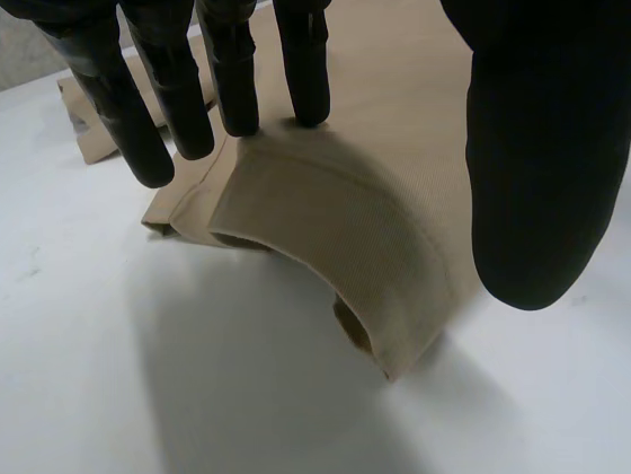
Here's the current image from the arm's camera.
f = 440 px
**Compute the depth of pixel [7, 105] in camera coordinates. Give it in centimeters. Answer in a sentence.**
The z-distance from the camera to pixel [7, 105] is 62.6 cm.

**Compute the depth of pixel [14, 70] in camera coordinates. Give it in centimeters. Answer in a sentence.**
The z-distance from the camera to pixel [14, 70] is 67.4 cm.

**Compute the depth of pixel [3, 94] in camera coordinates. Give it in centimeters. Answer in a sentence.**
The z-distance from the camera to pixel [3, 94] is 65.9 cm.

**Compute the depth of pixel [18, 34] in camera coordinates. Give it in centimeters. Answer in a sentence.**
The z-distance from the camera to pixel [18, 34] is 65.6 cm.

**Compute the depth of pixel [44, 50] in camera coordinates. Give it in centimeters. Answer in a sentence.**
The z-distance from the camera to pixel [44, 50] is 68.0 cm.

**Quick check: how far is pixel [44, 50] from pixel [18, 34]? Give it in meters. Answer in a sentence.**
Between pixel [44, 50] and pixel [18, 34], the distance is 0.036 m.

